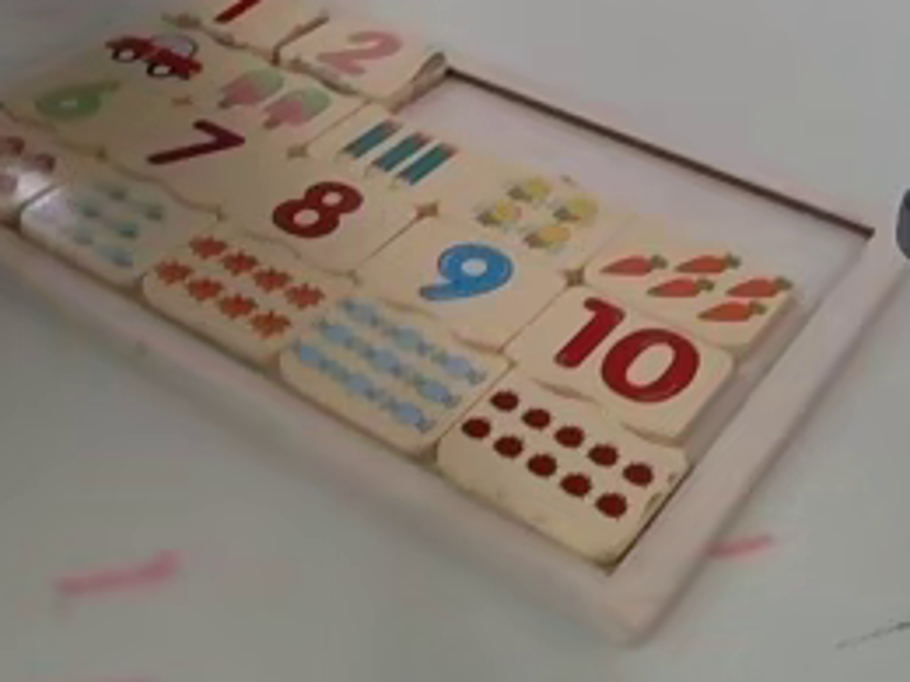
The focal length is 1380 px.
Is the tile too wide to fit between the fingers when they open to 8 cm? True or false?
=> False.
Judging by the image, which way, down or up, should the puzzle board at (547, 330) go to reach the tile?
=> Down.
